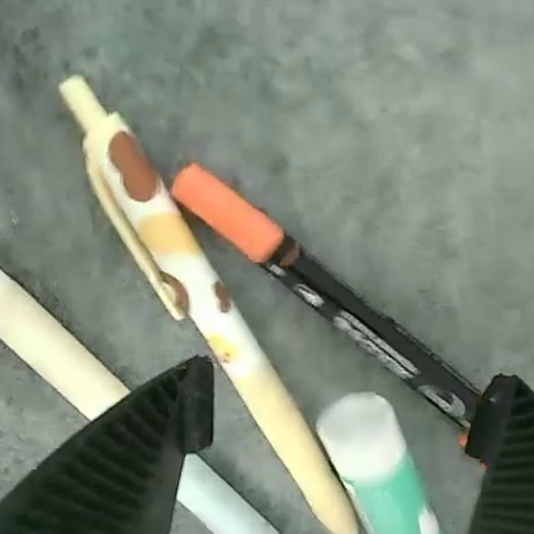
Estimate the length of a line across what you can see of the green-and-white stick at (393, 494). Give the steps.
Physical size ≈ 1.8 cm
Edges: (359, 511), (421, 481)
Size in pixels = √((421 − 359)² + (511 − 481)²) = 69 px
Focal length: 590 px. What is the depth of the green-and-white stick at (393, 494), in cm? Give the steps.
Depth = focal length × physical size / size in pixels = 590 × 1.8 / 69 = 15.4 cm
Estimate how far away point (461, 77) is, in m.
0.132
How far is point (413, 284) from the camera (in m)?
0.149
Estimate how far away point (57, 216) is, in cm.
14.0
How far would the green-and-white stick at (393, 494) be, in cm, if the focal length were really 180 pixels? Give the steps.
Depth = focal length × physical size / size in pixels = 180 × 1.8 / 69 = 4.7 cm
